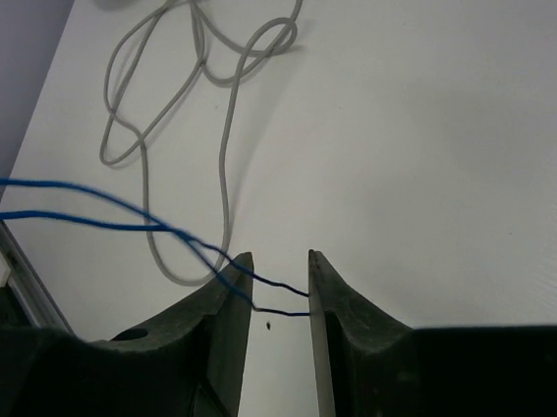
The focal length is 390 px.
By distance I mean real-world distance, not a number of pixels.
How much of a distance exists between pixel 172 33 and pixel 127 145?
0.117 m

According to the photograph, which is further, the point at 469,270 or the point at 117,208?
the point at 117,208

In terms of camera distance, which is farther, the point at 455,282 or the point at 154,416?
the point at 455,282

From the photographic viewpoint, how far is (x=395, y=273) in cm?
20.3

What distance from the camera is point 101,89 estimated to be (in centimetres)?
44.1

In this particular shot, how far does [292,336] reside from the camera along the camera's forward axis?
0.774ft

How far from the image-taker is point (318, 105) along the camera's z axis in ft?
0.831

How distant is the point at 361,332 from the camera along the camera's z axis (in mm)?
74

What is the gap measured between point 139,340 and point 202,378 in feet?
0.043

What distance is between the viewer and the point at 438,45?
0.689 feet

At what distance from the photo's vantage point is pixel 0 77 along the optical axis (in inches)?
22.43

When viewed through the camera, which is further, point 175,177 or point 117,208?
point 117,208

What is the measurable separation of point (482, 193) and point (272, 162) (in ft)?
0.447

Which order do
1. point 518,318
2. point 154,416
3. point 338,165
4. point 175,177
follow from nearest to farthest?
point 154,416
point 518,318
point 338,165
point 175,177

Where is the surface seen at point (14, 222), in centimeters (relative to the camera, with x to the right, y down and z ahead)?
(-35.3, 1.8, 52.8)

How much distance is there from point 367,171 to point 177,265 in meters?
0.173

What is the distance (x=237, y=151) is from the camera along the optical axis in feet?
0.960

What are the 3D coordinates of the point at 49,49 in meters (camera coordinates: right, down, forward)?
(-0.345, -0.240, 0.595)

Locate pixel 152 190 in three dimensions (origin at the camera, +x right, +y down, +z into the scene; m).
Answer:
(-0.111, -0.016, 0.349)

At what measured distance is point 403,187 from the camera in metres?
0.209

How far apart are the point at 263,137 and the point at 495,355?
257 mm

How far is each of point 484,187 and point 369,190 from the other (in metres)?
0.061

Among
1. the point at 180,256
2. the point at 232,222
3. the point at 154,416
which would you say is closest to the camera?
the point at 154,416
